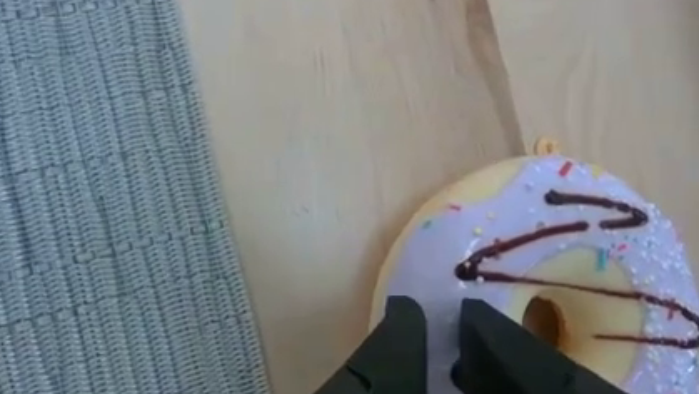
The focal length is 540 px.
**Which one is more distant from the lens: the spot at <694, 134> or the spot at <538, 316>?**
spot at <694, 134>

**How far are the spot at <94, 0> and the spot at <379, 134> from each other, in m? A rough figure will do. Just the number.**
0.07

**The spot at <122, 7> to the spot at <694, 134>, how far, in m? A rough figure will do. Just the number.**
0.16

